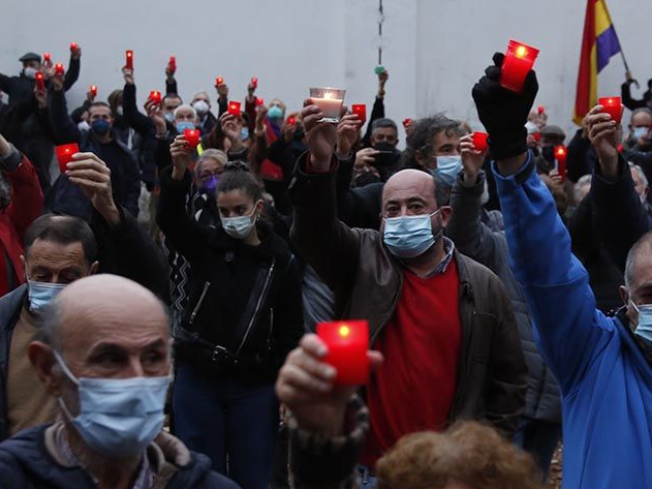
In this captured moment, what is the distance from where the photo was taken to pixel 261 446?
6546 mm

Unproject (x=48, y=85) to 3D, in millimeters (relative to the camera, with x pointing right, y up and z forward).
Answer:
(-2915, 1673, 14365)

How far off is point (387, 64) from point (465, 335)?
42.0 ft

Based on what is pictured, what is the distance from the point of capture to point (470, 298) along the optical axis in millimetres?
5426

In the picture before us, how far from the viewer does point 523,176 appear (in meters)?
3.82

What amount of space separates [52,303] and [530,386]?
3.35 meters

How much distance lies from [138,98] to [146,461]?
15285 mm

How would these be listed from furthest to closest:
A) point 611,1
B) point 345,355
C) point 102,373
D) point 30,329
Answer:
point 611,1 > point 30,329 > point 102,373 > point 345,355

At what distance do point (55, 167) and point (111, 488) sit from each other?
13.5 m

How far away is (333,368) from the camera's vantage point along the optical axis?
228cm

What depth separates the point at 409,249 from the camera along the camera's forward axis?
5.48m

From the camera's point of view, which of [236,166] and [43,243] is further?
[236,166]

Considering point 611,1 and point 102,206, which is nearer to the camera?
point 102,206

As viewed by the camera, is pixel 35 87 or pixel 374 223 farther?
pixel 35 87

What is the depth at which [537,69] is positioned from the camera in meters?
17.5

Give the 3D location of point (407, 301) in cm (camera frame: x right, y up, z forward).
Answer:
(33, -23, 542)

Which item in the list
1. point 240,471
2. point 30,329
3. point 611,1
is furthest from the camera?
point 611,1

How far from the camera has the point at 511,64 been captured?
11.9 ft

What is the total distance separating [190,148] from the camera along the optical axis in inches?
255

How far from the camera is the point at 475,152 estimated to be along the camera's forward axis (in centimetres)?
598

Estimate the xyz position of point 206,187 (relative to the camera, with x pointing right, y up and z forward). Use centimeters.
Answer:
(-70, 33, 794)

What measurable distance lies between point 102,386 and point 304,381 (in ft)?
2.39

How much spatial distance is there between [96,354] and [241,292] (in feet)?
11.9
